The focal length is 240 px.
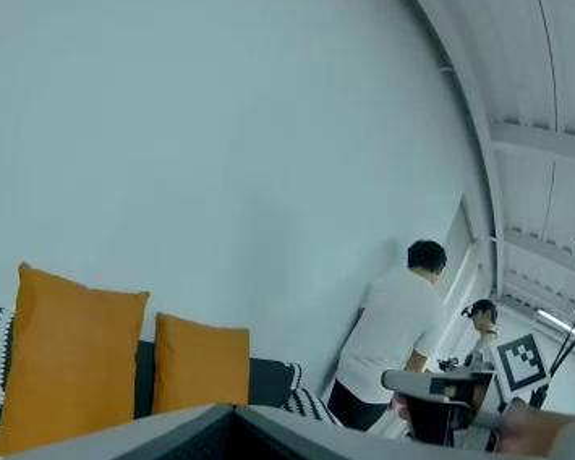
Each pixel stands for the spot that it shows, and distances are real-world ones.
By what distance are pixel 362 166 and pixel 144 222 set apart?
0.924m

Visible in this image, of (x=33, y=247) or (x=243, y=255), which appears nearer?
(x=33, y=247)

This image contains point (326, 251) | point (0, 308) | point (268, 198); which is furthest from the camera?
point (326, 251)

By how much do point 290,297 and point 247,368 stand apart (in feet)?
1.136

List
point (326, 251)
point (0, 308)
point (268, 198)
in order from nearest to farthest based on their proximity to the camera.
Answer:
point (0, 308), point (268, 198), point (326, 251)

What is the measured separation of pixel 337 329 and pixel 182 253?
3.107ft

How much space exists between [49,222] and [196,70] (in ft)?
1.916

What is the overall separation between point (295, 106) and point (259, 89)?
0.475 feet

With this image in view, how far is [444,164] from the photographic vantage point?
5.609 ft

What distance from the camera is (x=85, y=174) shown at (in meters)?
0.507

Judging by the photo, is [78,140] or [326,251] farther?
[326,251]

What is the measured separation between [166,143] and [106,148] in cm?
16.1

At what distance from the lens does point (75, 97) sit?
0.464 meters

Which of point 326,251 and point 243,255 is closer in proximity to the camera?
point 243,255

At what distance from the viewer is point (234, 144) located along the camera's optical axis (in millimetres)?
757

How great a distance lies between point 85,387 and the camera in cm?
38.1

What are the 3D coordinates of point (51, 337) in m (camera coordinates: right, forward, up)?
(-0.534, 0.357, -0.219)

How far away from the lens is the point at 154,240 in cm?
64.3

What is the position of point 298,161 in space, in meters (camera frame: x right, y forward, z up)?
(0.044, 0.917, 0.248)

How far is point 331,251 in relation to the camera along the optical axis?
110.3cm

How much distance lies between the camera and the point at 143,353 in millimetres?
616

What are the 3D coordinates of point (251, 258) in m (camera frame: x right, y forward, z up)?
(-0.123, 0.856, -0.097)

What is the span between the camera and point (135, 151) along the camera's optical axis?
0.583 metres
